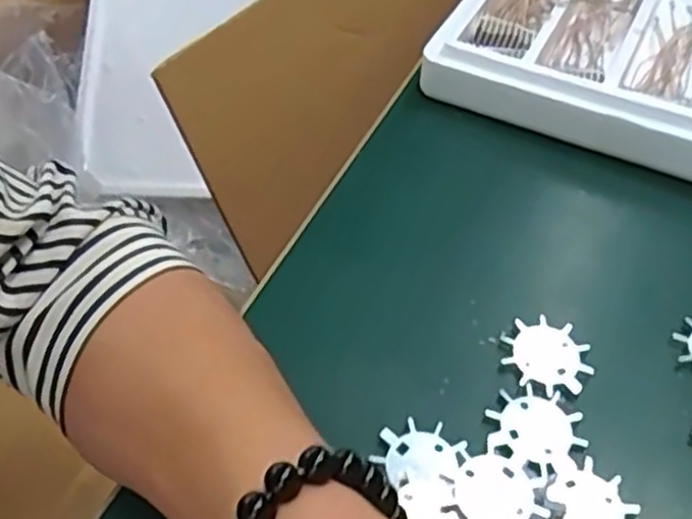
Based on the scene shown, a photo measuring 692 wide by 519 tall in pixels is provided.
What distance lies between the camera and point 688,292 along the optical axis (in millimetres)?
376

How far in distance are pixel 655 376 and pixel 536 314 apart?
0.057m

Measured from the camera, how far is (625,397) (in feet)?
1.112

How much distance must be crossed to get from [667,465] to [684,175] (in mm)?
182

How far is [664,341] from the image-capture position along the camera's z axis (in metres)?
0.358

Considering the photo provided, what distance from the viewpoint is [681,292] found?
0.376 meters

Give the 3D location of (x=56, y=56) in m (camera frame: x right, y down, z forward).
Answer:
(-0.307, -0.215, 0.780)

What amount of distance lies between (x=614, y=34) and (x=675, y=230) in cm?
16.4

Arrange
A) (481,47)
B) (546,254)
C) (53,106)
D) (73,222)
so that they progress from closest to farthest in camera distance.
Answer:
1. (73,222)
2. (546,254)
3. (481,47)
4. (53,106)

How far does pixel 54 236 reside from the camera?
31.5 centimetres

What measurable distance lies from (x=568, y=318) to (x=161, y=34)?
1.914ft

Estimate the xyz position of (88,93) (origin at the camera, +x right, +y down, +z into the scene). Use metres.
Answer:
(-0.278, -0.180, 0.797)

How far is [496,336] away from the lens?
0.360 metres

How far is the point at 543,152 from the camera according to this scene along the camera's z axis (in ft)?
1.507

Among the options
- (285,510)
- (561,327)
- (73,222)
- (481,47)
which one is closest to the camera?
(285,510)

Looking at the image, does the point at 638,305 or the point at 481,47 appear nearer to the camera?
the point at 638,305

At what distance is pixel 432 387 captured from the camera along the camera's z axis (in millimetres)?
354

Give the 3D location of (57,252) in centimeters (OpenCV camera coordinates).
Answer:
(-12.0, -0.3, 31.1)

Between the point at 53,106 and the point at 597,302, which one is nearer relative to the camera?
the point at 597,302

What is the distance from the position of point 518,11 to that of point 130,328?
1.118ft

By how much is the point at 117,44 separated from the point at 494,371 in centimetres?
61.4

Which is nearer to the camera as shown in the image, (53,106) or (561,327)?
(561,327)

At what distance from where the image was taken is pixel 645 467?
0.319 meters
